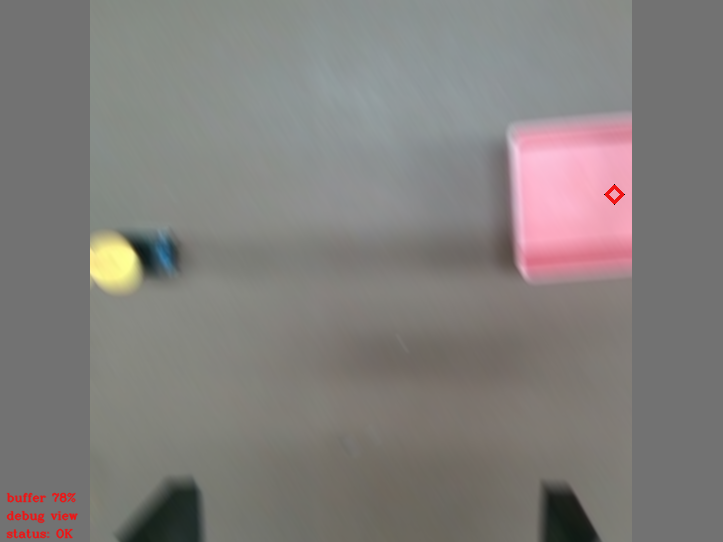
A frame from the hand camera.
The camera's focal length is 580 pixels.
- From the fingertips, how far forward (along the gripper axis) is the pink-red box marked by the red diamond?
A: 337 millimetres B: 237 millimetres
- A
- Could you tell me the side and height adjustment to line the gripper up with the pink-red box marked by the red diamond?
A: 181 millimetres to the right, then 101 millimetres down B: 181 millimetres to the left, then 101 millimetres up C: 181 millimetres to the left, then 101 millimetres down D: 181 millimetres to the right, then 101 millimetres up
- D
